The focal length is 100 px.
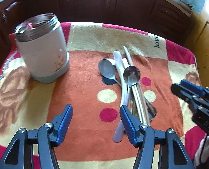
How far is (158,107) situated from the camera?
20.9 centimetres

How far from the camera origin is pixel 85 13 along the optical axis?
0.727 meters

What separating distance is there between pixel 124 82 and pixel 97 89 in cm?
6.0

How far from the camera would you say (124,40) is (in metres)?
0.272

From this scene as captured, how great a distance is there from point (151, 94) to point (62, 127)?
21.5cm

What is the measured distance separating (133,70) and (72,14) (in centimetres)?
90.6

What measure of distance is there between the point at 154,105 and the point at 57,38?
25.0 cm

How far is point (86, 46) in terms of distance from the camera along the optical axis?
0.255m

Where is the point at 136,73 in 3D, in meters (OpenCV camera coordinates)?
(0.070, -0.023, 0.201)

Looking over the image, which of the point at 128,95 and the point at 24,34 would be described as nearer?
the point at 24,34

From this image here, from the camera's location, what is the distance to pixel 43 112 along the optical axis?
160 mm

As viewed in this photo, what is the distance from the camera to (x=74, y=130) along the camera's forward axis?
15.6 cm

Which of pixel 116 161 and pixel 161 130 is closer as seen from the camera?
pixel 161 130

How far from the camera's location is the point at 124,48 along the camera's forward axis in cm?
26.7

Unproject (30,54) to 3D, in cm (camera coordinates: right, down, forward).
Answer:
(-12.4, -5.1, 12.5)

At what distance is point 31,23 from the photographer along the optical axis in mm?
123

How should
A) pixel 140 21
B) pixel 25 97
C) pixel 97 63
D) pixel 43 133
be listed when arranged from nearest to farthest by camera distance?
pixel 43 133, pixel 25 97, pixel 97 63, pixel 140 21
